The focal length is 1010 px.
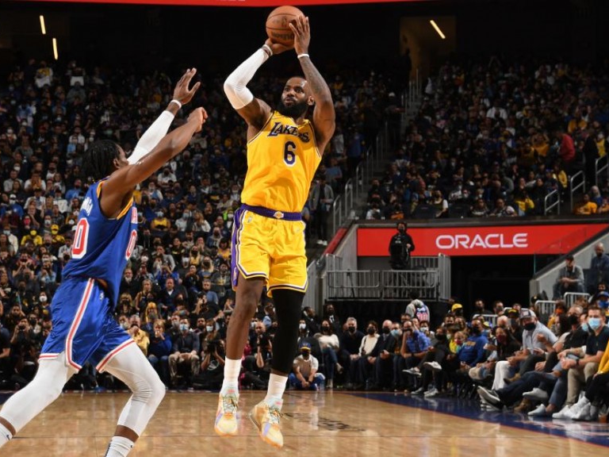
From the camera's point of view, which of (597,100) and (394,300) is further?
(597,100)

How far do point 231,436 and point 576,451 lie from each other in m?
3.11

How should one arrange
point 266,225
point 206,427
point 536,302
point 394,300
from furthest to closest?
1. point 394,300
2. point 536,302
3. point 206,427
4. point 266,225

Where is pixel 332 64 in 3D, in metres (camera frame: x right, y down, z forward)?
(0.86, -5.01, 31.04)

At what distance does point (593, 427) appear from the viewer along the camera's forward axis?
1158 cm

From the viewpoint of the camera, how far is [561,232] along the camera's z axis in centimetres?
2190

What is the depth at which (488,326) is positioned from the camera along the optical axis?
1741 cm

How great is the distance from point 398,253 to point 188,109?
9597 mm

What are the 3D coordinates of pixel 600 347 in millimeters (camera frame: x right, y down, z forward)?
(3702, 1483, 12825)

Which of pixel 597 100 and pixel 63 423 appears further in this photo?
pixel 597 100

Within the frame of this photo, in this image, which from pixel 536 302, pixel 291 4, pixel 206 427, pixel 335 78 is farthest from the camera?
pixel 335 78

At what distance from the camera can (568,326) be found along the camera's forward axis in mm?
14278

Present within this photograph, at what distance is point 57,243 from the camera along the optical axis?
21.1 m

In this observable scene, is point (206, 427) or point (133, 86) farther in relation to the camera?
point (133, 86)

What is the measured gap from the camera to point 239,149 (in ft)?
87.2

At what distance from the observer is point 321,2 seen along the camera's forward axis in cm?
2511

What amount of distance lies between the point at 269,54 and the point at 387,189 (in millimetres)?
17745

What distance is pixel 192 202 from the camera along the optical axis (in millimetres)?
23747

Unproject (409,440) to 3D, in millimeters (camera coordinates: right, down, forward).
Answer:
(983, 1986, 9535)

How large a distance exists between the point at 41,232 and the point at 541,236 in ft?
35.5

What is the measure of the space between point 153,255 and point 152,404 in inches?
591

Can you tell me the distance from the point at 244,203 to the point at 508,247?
52.1 feet

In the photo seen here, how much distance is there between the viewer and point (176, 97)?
652 centimetres
